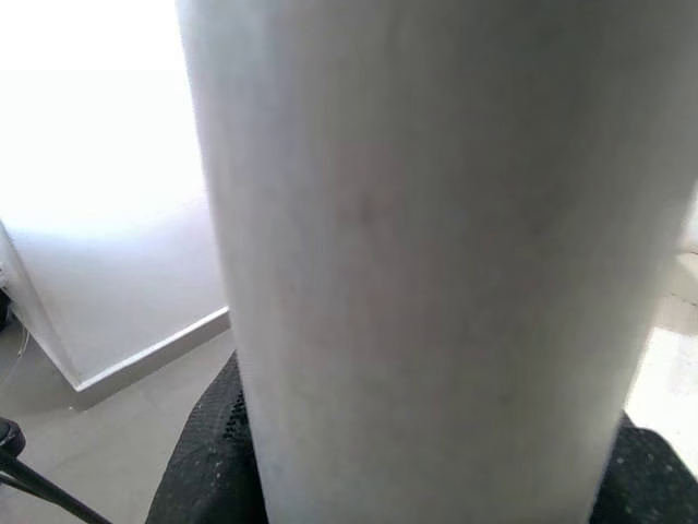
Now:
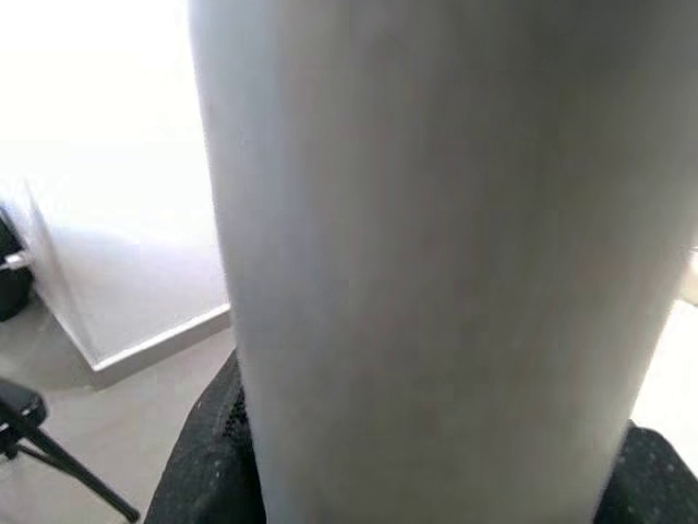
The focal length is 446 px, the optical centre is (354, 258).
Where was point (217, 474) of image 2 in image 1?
on the gripper
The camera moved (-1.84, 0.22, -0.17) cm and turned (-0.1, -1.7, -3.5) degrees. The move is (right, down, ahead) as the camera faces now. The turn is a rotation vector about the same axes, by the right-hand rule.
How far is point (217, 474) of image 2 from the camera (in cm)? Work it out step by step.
Same point in image 1: it moves with the camera, so can't triangulate
Depth ≈ 6.2 cm
